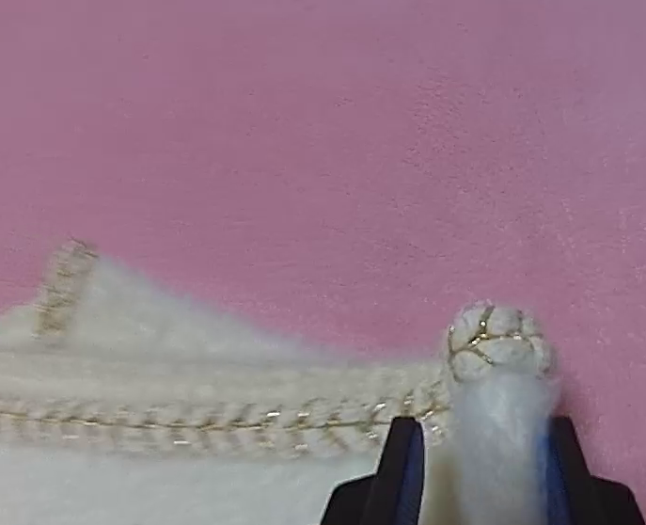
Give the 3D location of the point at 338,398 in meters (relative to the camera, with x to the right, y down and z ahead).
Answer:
(0.003, 0.038, 0.158)

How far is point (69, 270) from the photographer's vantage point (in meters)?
0.202

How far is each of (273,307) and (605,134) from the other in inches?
5.72

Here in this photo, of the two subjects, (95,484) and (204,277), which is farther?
(204,277)

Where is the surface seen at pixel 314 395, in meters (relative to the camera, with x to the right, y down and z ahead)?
(-0.003, 0.037, 0.160)

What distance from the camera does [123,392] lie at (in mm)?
174

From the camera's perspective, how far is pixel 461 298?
7.07 inches

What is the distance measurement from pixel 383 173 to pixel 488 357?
100mm

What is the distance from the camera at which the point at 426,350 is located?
17.2cm

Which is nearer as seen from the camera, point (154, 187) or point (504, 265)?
point (504, 265)

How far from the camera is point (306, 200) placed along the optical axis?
217 millimetres

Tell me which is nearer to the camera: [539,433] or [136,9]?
[539,433]

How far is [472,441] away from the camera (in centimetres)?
13.2

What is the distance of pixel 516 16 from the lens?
0.261 meters

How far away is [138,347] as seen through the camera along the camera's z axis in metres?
0.182

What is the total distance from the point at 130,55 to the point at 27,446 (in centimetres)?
22.1

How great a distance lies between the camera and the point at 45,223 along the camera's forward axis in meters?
0.245

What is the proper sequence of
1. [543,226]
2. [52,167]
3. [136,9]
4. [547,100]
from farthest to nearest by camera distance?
[136,9]
[52,167]
[547,100]
[543,226]

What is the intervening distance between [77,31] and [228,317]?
10.68 inches

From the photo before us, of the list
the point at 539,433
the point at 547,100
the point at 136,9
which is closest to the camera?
the point at 539,433

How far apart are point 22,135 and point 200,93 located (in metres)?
0.115

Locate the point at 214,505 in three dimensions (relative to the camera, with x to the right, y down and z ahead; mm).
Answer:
(-33, 65, 146)

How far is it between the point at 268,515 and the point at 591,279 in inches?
4.89
